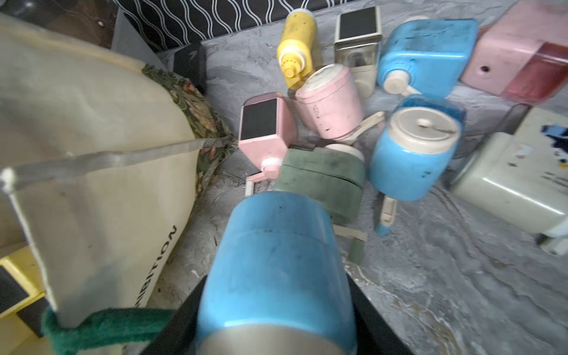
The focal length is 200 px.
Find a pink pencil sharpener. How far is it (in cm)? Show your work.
Position in the image: (328, 101)
Edges: (316, 72), (342, 137)
Size in pixels = √((342 - 316)² + (137 - 72)²) = 70 px
Real size ≈ 7.1 cm
Depth = focal length · real size / size in pixels = 200 · 7.1 / 70 = 20.3 cm
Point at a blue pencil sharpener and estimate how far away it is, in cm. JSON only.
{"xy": [429, 48], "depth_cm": 21.1}
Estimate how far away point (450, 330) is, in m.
0.17
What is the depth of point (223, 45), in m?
0.46
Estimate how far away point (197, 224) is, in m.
0.29
